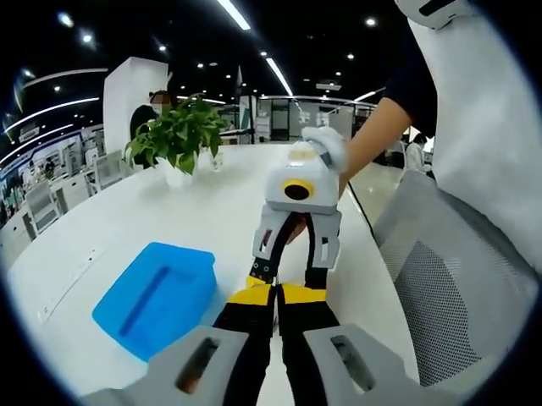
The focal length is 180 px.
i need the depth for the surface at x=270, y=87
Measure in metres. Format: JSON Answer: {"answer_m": 4.731}
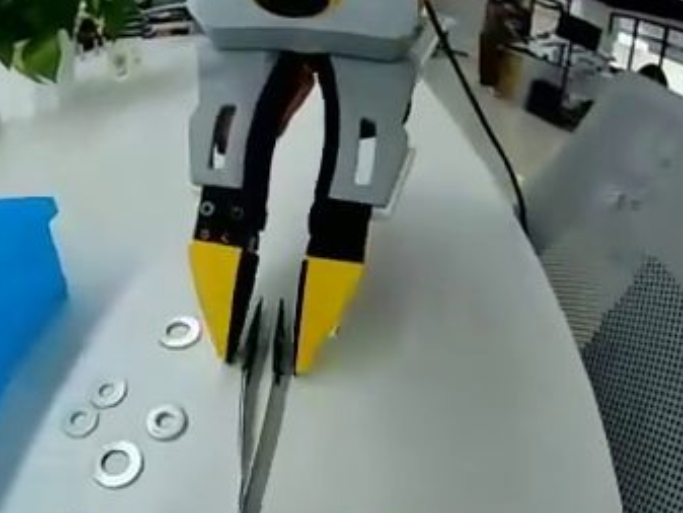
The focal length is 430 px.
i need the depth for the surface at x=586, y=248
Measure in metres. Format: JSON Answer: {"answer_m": 0.280}
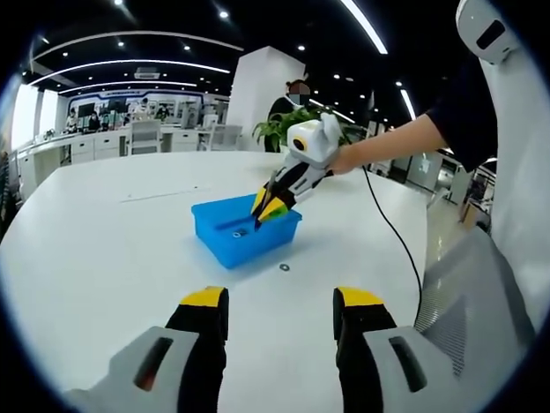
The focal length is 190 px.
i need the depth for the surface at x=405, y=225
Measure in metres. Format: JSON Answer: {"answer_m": 0.536}
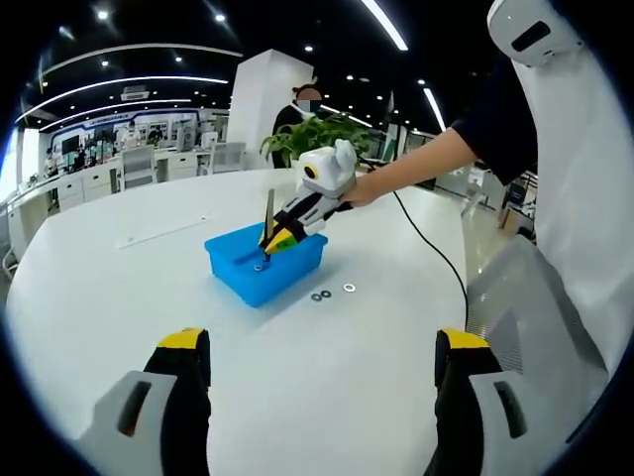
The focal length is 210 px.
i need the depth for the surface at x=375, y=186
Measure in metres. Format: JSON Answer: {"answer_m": 0.341}
